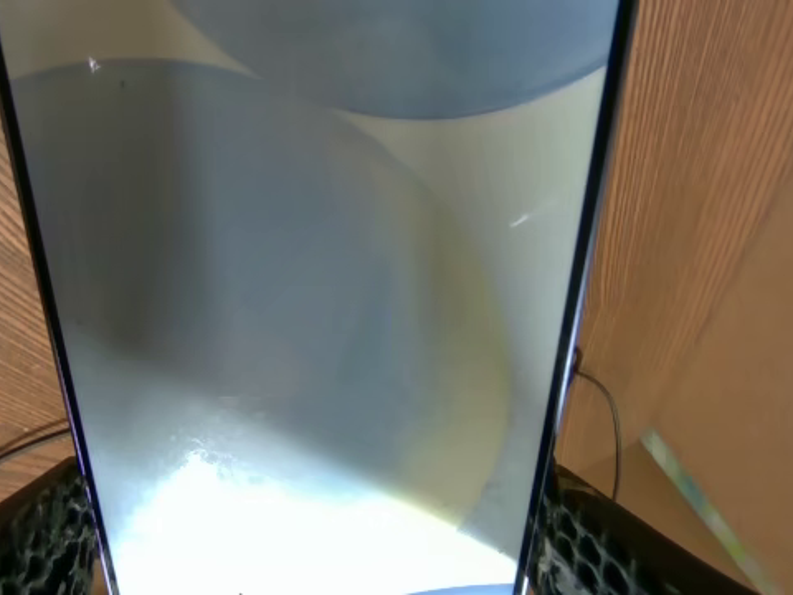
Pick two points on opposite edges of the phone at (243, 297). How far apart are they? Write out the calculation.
True size ~ 7.5 cm
Opposite edges: (42, 297), (580, 297)
Size in the image = 580 - 42 = 538 px
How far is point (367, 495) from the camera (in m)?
0.087
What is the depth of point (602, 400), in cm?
67.8
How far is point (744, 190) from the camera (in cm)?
40.1
